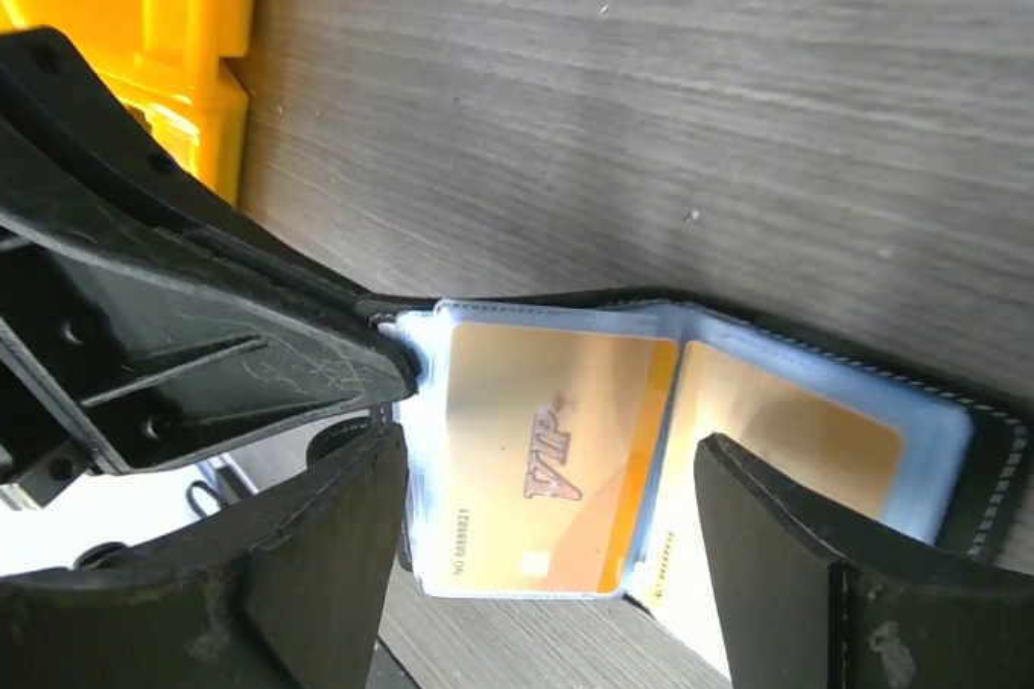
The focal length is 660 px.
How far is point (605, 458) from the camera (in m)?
0.17
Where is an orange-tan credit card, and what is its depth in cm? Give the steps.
Position in the image: (557, 394)
Opposite edges: (445, 454), (646, 478)
Apparent size = √((646 - 445)² + (478 - 454)²) = 202 px
True size ≈ 5.2 cm
Distance = focal length · true size / apparent size = 660 · 5.2 / 202 = 17.0 cm
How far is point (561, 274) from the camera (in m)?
0.19
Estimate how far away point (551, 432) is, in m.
0.16
